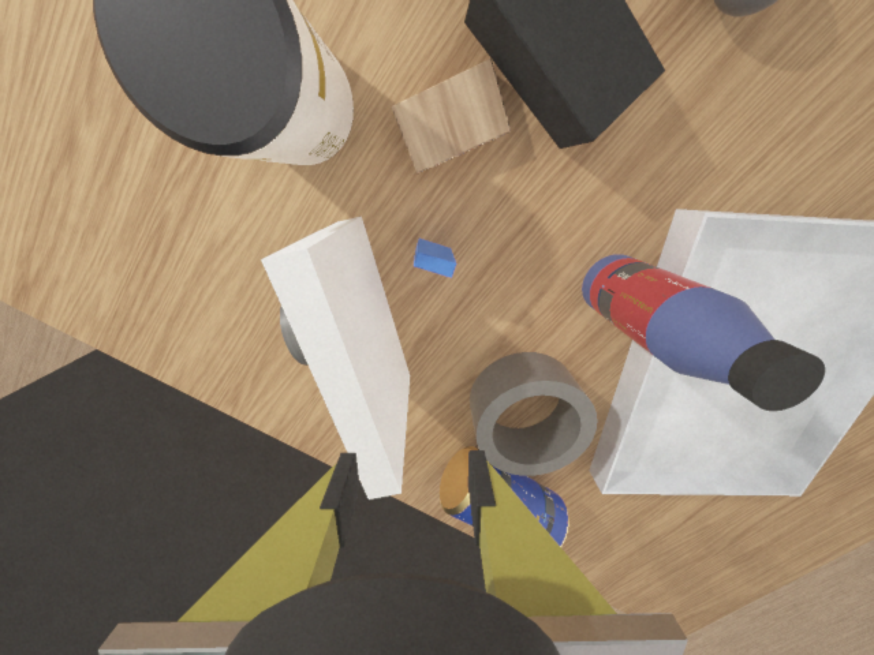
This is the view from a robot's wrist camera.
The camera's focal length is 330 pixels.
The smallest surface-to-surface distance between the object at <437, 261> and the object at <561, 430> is 10.6 centimeters.
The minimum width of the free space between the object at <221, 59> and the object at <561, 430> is 21.2 centimeters.
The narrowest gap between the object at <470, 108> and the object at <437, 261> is 4.6 centimeters.
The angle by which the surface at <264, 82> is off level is 0°.
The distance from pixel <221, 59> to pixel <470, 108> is 13.9 centimeters.
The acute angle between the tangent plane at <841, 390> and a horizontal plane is 90°.
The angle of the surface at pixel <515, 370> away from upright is 0°.
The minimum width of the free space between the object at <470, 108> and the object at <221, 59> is 2.6 centimeters.
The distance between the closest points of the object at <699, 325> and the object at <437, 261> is 11.6 centimeters.
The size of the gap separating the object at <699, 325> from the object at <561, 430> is 5.6 centimeters.
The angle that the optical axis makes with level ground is 66°.
